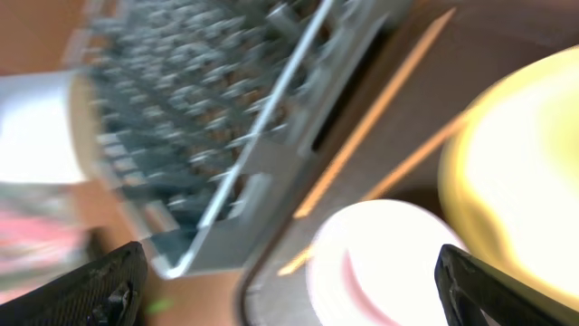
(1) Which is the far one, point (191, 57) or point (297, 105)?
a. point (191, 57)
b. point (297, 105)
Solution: a
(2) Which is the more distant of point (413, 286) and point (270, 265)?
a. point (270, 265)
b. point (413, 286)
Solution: a
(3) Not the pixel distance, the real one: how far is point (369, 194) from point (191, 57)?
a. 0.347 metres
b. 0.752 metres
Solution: a
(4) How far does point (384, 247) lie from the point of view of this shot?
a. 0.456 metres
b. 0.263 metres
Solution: b
